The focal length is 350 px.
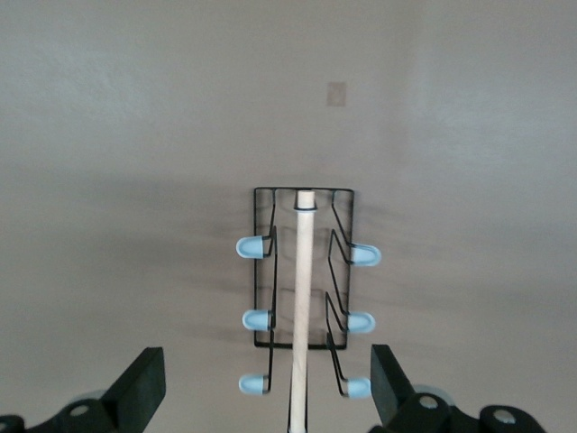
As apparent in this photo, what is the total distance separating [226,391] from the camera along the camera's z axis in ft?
1.718

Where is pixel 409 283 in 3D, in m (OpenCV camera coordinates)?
(0.164, 0.087, 0.482)

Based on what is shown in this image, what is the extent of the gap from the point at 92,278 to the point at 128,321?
8.1 cm

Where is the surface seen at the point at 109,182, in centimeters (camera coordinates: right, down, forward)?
(-24.5, -5.1, 46.9)

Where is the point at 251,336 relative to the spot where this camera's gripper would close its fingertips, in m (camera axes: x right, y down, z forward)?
(-0.048, 0.107, 0.341)

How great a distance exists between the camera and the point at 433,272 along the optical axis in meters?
0.478

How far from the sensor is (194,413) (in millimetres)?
533

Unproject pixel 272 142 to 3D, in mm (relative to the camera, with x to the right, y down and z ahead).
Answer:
(-24, -101, 452)

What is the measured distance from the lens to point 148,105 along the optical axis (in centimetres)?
44.9

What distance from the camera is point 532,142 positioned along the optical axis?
0.441 m

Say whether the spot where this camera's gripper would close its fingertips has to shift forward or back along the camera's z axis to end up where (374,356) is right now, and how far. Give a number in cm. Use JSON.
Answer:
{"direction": "back", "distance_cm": 2.2}

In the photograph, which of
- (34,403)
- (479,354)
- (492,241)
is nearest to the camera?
(492,241)

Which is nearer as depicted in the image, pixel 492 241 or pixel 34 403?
pixel 492 241

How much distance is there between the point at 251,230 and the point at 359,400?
0.994 feet

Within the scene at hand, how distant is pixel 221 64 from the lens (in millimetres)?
436

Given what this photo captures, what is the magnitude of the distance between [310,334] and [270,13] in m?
0.426

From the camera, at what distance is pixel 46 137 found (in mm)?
460

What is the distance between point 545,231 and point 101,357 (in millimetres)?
655

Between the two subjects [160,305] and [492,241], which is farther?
[160,305]

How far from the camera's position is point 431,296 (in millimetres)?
484

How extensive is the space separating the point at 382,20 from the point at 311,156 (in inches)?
7.23

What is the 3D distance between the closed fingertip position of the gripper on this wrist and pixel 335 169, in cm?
32.6

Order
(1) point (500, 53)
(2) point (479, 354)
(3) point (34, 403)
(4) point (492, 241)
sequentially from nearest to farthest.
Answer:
(1) point (500, 53) < (4) point (492, 241) < (2) point (479, 354) < (3) point (34, 403)

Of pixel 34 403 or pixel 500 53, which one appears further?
pixel 34 403

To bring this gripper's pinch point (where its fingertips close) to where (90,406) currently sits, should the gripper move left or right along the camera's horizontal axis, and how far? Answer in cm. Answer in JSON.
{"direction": "left", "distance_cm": 5.1}

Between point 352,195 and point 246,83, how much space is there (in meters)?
0.197

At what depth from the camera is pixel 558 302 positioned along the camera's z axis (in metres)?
0.479
